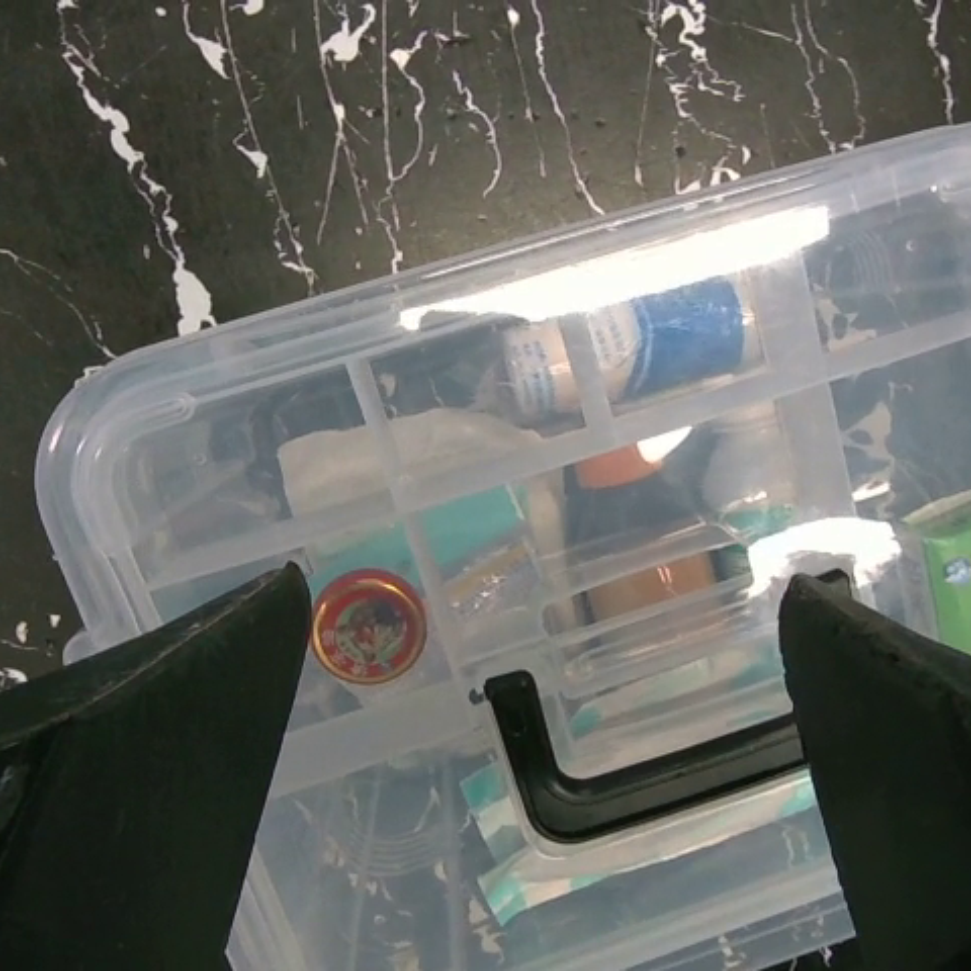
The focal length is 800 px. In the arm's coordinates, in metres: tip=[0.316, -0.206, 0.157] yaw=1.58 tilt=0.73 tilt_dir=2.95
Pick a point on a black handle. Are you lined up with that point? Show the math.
Black handle: pixel (571, 810)
Spot straight below the gripper: (531, 574)
Offset right in the image ≈ 0.009 m
Offset up in the image ≈ -0.051 m
Image right, in the arm's axes = (cos(yaw), sin(yaw)) = (cos(1.58), sin(1.58)) = (-0.009, 1.000)
Image up, in the arm's axes = (-sin(yaw), cos(yaw)) = (-1.000, -0.009)
Move = offset right · image right + offset up · image up = 0.009 · (-0.009, 1.000) + (-0.051) · (-1.000, -0.009) = (0.051, 0.009) m
Target = tip + move = (0.316, -0.206) + (0.051, 0.009) = (0.367, -0.197) m
Distance to move = √(0.051² + 0.009²) = 0.052 m
Lined up (within 0.02 m)? 0.052 ≥ 0.02, so no
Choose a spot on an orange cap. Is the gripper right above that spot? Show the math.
Orange cap: pixel (620, 466)
Spot straight below the gripper: (531, 574)
Offset right in the image ≈ 0.018 m
Offset up in the image ≈ 0.022 m
Image right, in the arm's axes = (cos(yaw), sin(yaw)) = (cos(1.58), sin(1.58)) = (-0.009, 1.000)
Image up, in the arm's axes = (-sin(yaw), cos(yaw)) = (-1.000, -0.009)
Move = offset right · image right + offset up · image up = 0.018 · (-0.009, 1.000) + 0.022 · (-1.000, -0.009) = (-0.022, 0.018) m
Target = tip + move = (0.316, -0.206) + (-0.022, 0.018) = (0.294, -0.188) m
Distance to move = √((-0.022)² + 0.018²) = 0.028 m
Lined up (within 0.02 m)? 0.028 ≥ 0.02, so no
